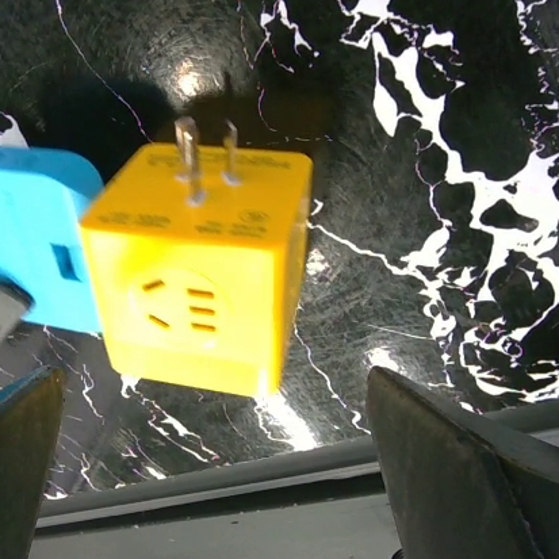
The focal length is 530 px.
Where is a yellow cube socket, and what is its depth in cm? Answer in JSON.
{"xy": [194, 236], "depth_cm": 13.8}
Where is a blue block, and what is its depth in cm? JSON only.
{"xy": [16, 203], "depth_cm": 16.6}
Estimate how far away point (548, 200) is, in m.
0.166
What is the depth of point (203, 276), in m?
0.143
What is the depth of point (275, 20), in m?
0.154
